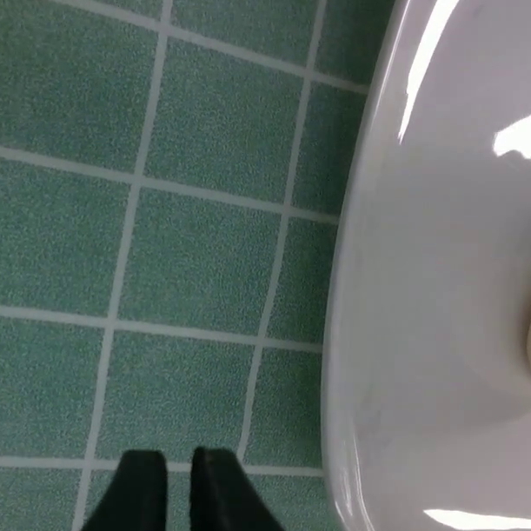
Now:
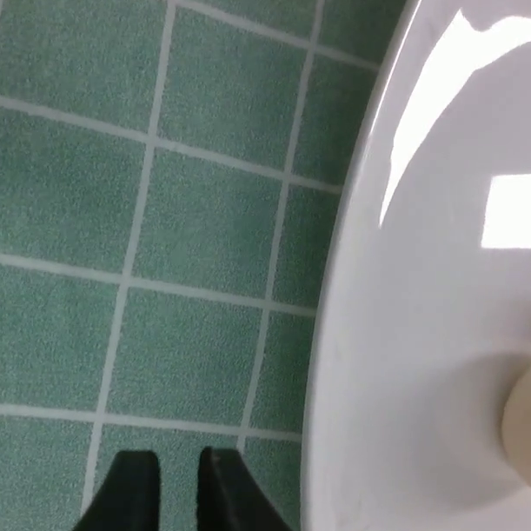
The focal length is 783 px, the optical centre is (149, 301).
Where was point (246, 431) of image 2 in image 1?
[263, 341]
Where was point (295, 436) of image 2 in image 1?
[314, 348]
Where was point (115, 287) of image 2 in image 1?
[126, 186]
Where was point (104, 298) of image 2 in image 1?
[115, 198]
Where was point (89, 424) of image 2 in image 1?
[99, 330]
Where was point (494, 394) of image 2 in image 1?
[521, 309]
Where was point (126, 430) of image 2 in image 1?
[139, 337]
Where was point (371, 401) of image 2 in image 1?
[393, 313]
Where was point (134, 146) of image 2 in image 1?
[148, 31]
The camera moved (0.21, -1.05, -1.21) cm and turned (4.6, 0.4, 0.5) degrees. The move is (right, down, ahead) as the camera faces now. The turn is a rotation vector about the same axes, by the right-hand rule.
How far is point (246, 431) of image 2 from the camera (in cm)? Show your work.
In image 1: (263, 341)
Lens distortion: small
Corrected for the turn = (263, 341) rotated by (-4.6, -0.4, -0.5) degrees = (259, 403)
Shift in y = 403 - 431 = -28 px
Pixels from centre = 403 - 301 = 102 px
Depth = (focal length · move down - pixels from centre · move ahead) / shift = (783 · (-1.05) - 102 · (-1.21)) / (-28) = (-822.15 - (-123.42)) / (-28) = -698.73 / (-28) = 25.0 cm
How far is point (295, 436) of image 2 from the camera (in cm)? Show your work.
In image 1: (314, 348)
Lens distortion: small
Corrected for the turn = (314, 348) rotated by (-4.6, -0.4, -0.5) degrees = (310, 410)
Shift in y = 410 - 436 = -26 px
Pixels from centre = 410 - 301 = 109 px
Depth = (focal length · move down - pixels from centre · move ahead) / shift = (783 · (-1.05) - 109 · (-1.21)) / (-26) = (-822.15 - (-131.89)) / (-26) = -690.26 / (-26) = 26.5 cm
